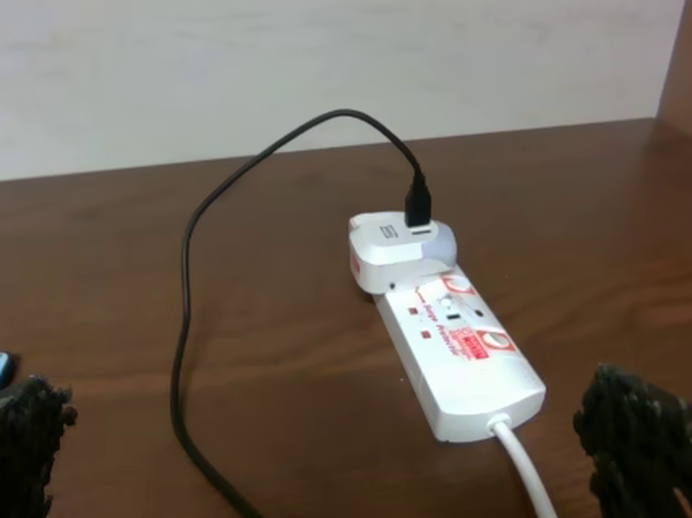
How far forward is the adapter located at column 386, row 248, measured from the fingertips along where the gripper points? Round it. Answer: Estimated 24 centimeters.
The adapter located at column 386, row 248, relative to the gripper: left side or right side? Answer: Confirmed: right.
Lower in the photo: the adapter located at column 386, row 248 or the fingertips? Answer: In the photo, the fingertips appear lower than the adapter located at column 386, row 248.
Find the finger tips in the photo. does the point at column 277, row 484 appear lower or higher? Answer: In the photo, the point at column 277, row 484 appears lower than the finger tips.
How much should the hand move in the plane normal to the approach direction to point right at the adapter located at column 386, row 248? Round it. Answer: It's 5 centimeters right and 8 centimeters down in the gripper's frame.
